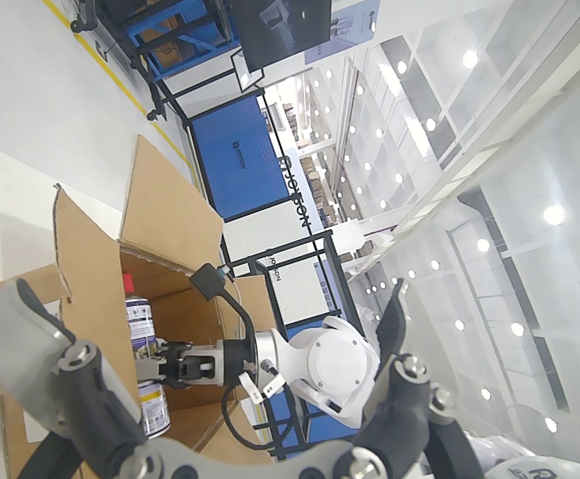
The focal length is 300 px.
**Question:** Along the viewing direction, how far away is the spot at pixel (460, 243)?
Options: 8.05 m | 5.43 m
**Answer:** 5.43 m

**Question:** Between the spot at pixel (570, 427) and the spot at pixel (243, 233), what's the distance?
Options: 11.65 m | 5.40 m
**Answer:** 5.40 m

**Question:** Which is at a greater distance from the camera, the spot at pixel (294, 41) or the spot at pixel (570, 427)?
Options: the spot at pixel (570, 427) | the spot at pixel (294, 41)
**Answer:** the spot at pixel (570, 427)

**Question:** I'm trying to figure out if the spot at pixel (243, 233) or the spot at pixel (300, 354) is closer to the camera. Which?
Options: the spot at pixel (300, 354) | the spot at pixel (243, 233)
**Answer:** the spot at pixel (300, 354)

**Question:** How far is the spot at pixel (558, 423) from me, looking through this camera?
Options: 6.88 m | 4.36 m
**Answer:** 4.36 m

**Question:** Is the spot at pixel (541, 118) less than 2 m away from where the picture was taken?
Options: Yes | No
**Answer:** No

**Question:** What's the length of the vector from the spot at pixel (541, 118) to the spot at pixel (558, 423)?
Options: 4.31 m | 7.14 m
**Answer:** 4.31 m

